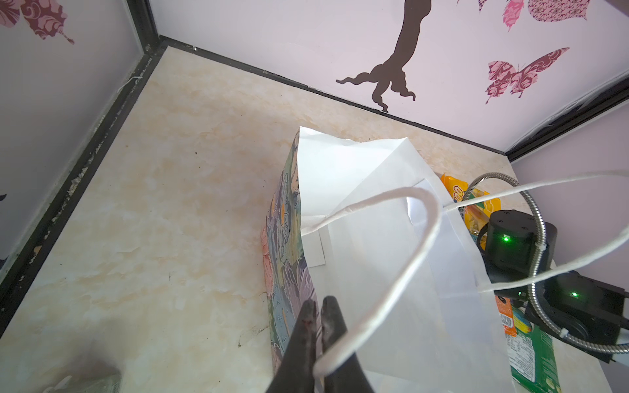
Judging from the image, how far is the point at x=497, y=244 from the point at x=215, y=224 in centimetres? ~43.5cm
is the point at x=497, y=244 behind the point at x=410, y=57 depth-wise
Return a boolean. false
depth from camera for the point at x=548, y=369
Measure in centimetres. ~43.7cm
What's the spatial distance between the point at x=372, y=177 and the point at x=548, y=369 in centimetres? ~56.9cm
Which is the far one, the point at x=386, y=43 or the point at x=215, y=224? the point at x=386, y=43
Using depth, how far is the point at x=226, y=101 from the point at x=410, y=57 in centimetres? ~47.4cm
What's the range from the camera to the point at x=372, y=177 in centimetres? ~23.5cm
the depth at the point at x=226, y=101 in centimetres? ~49.1cm
